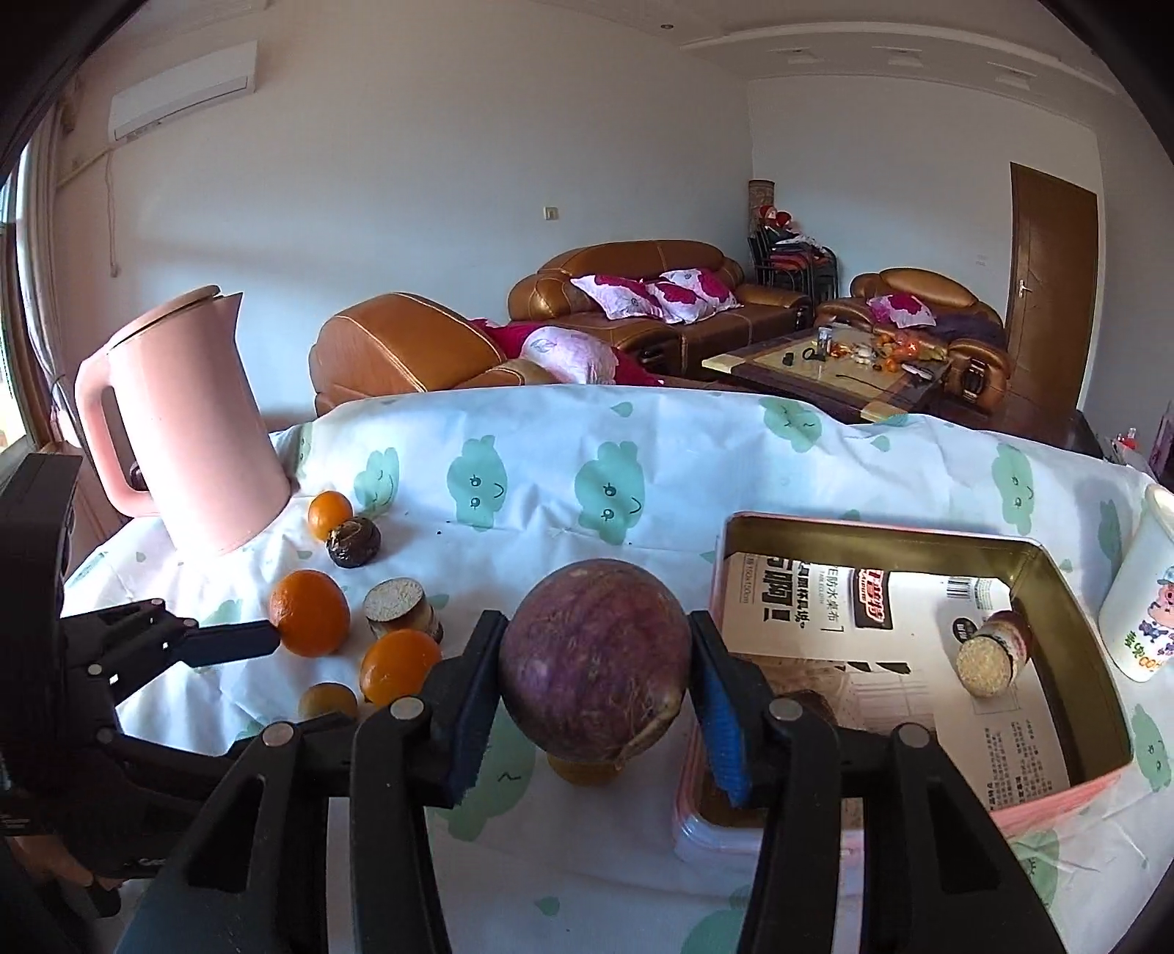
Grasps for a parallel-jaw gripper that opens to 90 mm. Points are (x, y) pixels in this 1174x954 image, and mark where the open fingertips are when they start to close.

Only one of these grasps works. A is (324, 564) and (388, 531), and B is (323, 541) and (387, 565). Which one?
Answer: A

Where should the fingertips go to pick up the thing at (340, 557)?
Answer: [[319, 556], [396, 539]]

